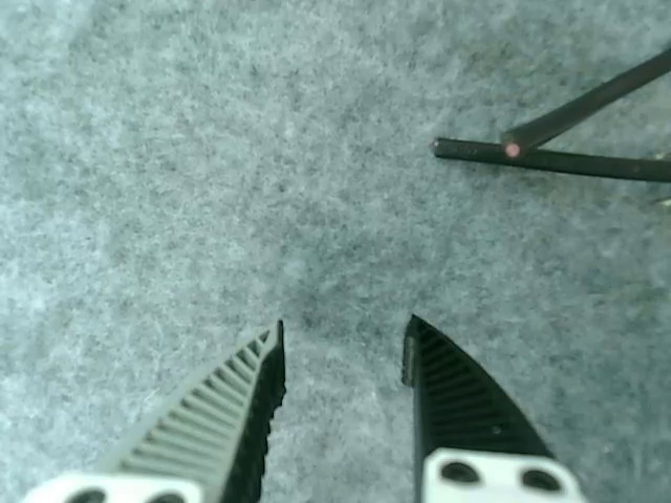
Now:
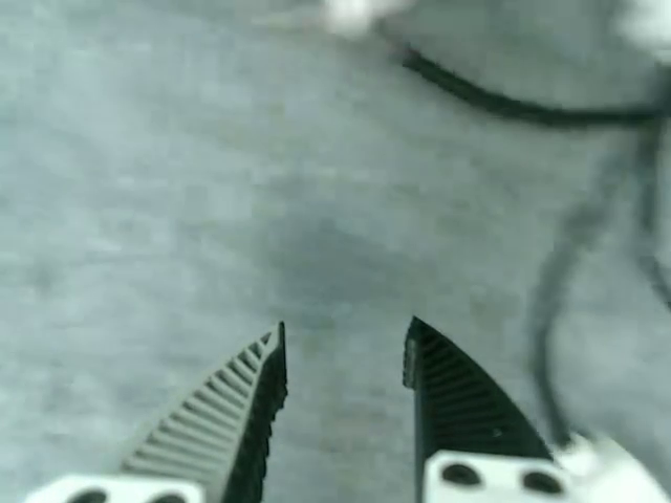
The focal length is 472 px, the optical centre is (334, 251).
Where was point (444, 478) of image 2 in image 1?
on the gripper
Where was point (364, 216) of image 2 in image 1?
out of view
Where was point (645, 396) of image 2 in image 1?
out of view
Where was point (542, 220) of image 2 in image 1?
out of view
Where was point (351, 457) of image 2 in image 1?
out of view
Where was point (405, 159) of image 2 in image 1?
out of view
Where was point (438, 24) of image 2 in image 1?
out of view
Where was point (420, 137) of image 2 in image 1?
out of view
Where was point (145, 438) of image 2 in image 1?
on the gripper
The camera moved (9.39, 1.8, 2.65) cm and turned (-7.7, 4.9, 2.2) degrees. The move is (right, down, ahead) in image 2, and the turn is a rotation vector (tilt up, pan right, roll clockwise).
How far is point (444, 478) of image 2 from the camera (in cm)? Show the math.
Same point in image 1: it moves with the camera, so can't triangulate
Depth by eye ≈ 7.1 cm
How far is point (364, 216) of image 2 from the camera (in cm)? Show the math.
Same point in image 1: out of view, so can't triangulate
Depth by eye ≈ 12.8 cm
